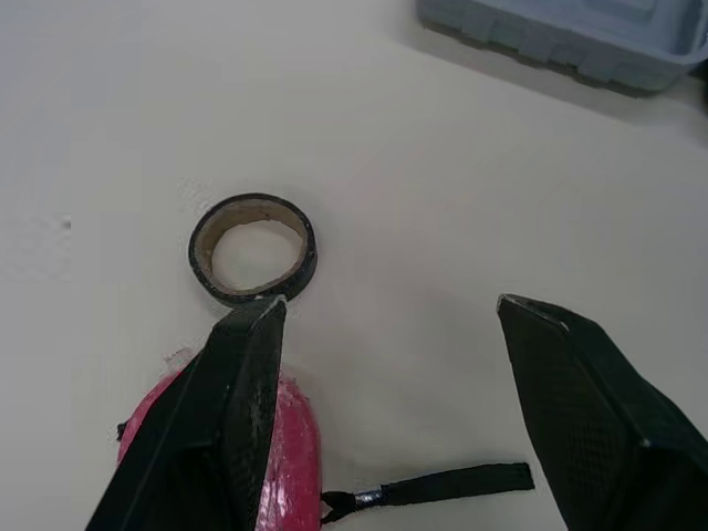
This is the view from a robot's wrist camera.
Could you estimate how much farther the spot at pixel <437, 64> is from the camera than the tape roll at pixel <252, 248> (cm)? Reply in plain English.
In this image, the spot at pixel <437, 64> is behind the tape roll at pixel <252, 248> by roughly 2.4 centimeters.
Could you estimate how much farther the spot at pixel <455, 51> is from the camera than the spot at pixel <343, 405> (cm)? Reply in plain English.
In this image, the spot at pixel <455, 51> is behind the spot at pixel <343, 405> by roughly 4.6 centimeters.
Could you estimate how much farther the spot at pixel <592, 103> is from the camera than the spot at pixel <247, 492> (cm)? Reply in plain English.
In this image, the spot at pixel <592, 103> is behind the spot at pixel <247, 492> by roughly 10.7 centimeters.
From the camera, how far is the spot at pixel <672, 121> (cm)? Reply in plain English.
Along the camera's viewing axis, the spot at pixel <672, 121> is 17.2 centimeters out.
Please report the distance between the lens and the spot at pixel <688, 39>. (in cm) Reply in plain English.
The spot at pixel <688, 39> has a depth from the camera of 17.2 centimeters.
